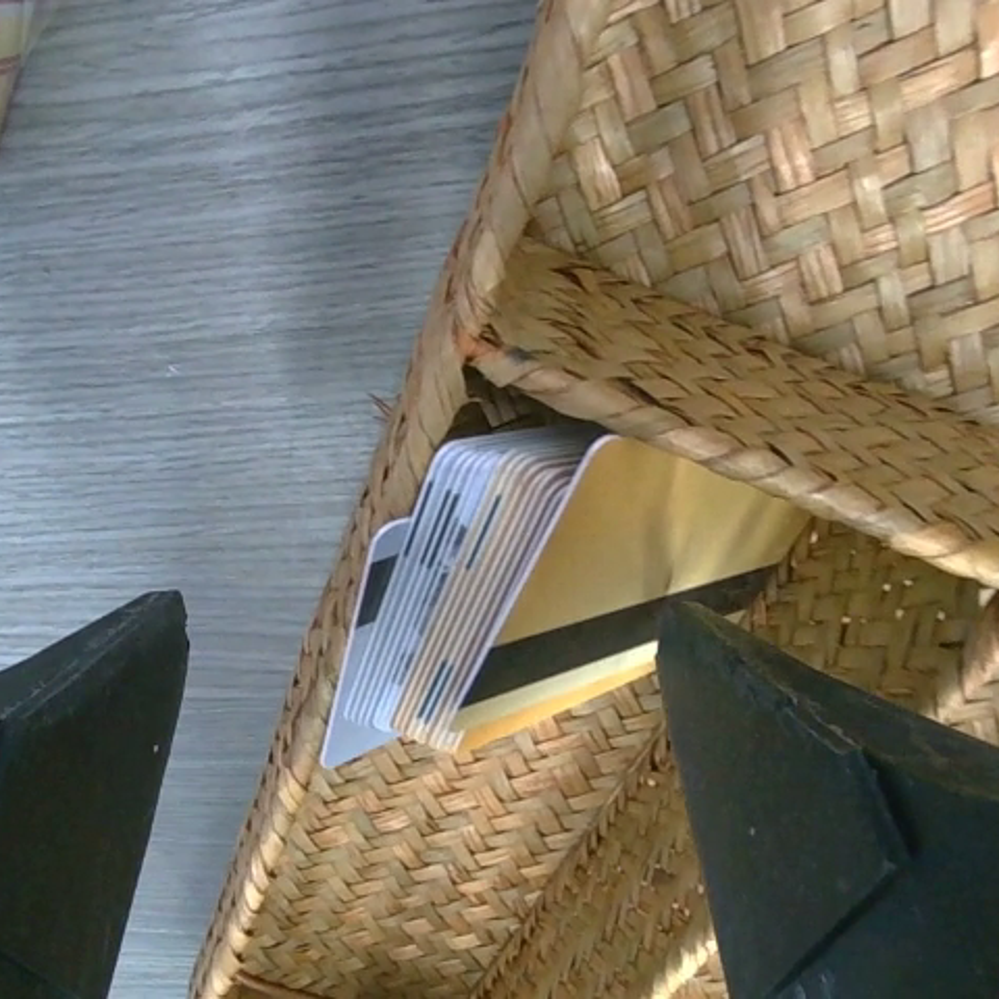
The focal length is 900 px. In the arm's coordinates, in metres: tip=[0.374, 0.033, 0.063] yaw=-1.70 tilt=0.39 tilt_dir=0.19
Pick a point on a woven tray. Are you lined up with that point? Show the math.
Woven tray: at (885, 248)
Spot straight below the gripper: (415, 612)
Error right in the picture ≈ 0.076 m
Error up in the picture ≈ 0.053 m
Picture right, in the arm's axes = (cos(yaw), sin(yaw)) = (cos(-1.70), sin(-1.70)) = (-0.129, -0.992)
Picture up, in the arm's axes = (-sin(yaw), cos(yaw)) = (0.992, -0.129)
Move = error right × picture right + error up × picture up = 0.076 × (-0.129, -0.992) + 0.053 × (0.992, -0.129) = (0.043, -0.082) m
Goal = tip + move = (0.374, 0.033) + (0.043, -0.082) = (0.417, -0.049) m
Distance to move = √(0.043² + (-0.082)²) = 0.093 m
Lined up (within 0.02 m)? 0.093 ≥ 0.02, so no
